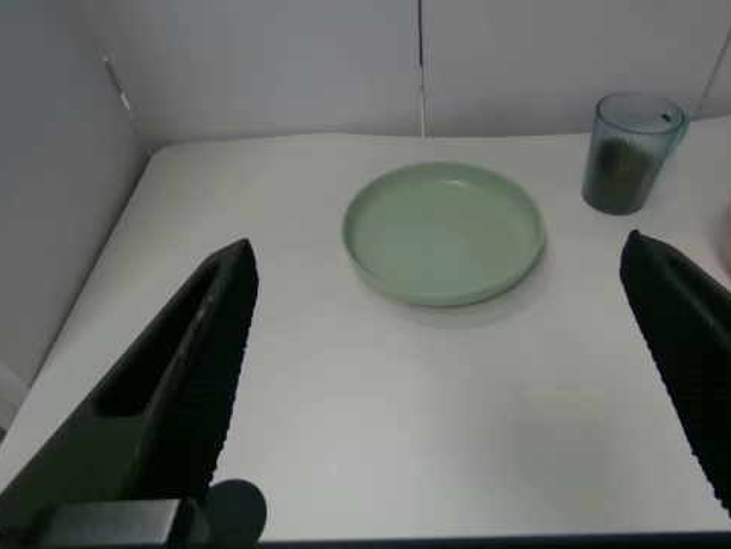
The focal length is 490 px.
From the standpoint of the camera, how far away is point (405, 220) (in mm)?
548

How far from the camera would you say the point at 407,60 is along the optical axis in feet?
2.10

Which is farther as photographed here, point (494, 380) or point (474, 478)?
point (494, 380)

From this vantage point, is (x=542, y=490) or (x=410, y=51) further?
(x=410, y=51)

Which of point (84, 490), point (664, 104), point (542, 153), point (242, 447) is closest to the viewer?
point (84, 490)

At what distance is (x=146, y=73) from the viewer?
66.6cm

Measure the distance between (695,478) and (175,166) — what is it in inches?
26.55

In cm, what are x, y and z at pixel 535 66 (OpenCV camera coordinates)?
(22.6, -27.7, 63.6)

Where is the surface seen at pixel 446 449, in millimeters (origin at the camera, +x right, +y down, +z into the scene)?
(63, 133, 371)

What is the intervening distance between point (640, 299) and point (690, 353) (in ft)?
0.06

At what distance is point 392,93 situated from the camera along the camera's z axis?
2.208 feet

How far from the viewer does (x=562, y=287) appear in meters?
0.47

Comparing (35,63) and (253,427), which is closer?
(253,427)

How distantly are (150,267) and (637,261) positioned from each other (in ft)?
1.75

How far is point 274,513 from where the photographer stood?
354 mm

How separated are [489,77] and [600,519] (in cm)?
54.2

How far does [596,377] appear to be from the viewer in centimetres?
39.6

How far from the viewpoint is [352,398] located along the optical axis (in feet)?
1.34

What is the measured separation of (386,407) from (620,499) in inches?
7.18

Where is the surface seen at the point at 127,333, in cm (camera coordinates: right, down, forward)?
(-22.9, 5.7, 49.1)

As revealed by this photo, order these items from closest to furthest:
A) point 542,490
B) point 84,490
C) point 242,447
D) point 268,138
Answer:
point 84,490 < point 542,490 < point 242,447 < point 268,138

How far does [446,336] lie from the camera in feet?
1.45

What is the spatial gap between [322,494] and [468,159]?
440mm
